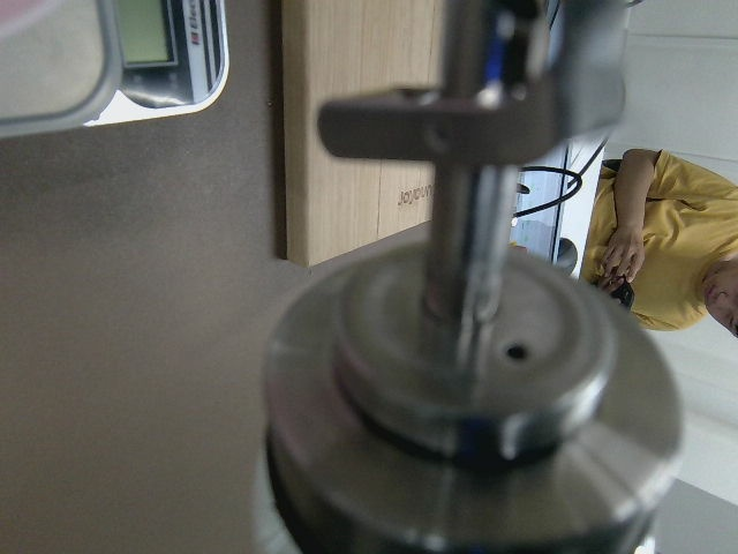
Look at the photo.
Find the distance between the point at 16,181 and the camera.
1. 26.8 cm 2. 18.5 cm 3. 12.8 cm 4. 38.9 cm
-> 2. 18.5 cm
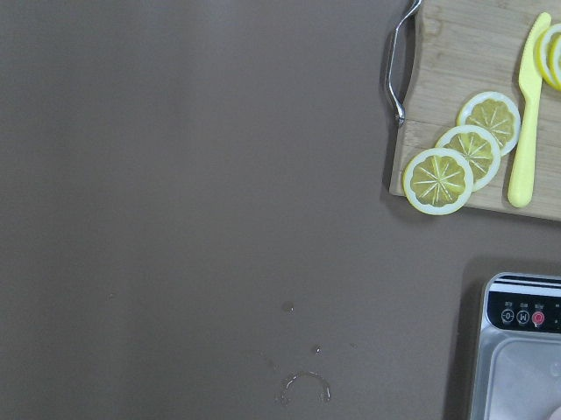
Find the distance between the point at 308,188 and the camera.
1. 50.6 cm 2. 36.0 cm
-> 2. 36.0 cm
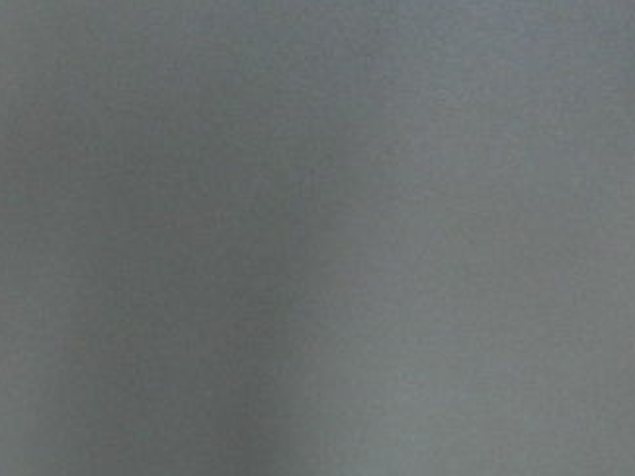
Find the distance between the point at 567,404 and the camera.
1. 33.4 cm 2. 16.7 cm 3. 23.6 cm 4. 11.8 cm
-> 1. 33.4 cm
